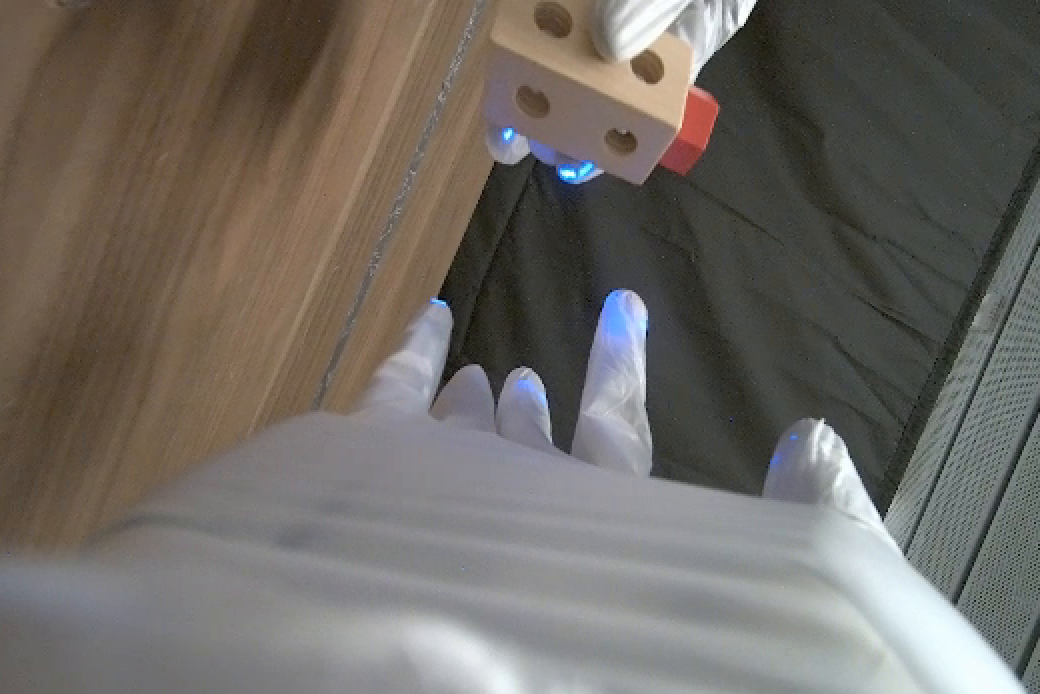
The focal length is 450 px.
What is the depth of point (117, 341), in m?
0.194
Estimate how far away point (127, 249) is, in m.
0.181
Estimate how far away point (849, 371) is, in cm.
73.4
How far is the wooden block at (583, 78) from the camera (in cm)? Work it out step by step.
Actual size ≈ 5.6 cm
Edges: (493, 40), (680, 120)
Size in the image = √((680 - 493)² + (120 - 40)²) = 203 px
Depth = focal length · actual size / size in the image = 450 · 5.6 / 203 = 12.4 cm
